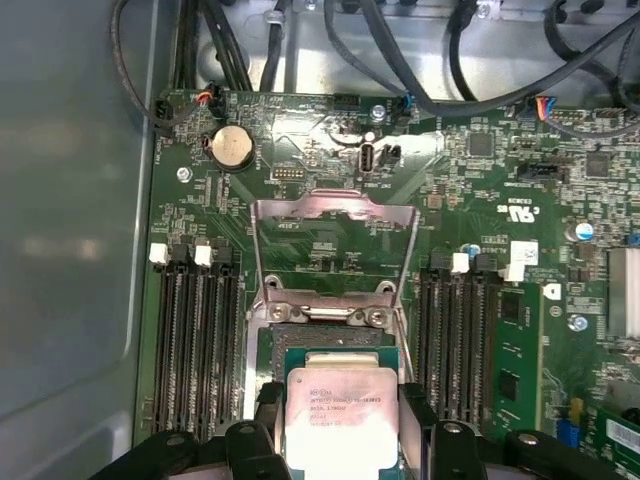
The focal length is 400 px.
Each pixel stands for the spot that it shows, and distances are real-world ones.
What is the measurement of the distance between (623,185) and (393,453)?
0.555 ft

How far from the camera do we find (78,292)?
145mm

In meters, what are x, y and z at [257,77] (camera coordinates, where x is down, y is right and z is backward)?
(-0.091, -0.033, -0.215)

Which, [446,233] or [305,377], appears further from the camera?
[446,233]

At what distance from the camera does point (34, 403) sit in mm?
126

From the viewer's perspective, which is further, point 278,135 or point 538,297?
point 278,135

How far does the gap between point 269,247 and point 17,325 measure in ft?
0.34

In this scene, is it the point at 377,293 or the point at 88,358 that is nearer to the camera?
the point at 88,358

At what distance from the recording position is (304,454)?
0.15 m

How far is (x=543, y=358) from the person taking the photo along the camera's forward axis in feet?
0.62

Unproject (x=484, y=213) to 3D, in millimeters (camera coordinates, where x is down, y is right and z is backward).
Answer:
(-15, 82, -194)

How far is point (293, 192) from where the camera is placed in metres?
0.20

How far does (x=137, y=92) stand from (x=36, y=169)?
80 mm

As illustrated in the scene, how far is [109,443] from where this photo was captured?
177 mm

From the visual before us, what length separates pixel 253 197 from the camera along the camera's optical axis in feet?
0.64

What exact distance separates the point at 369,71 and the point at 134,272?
5.40 inches

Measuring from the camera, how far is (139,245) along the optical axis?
18.9cm

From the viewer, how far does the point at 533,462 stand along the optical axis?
0.10m

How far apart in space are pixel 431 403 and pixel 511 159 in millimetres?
125

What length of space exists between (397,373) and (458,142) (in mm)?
116

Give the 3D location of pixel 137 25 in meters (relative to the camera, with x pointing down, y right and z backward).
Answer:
(-0.099, -0.081, -0.177)
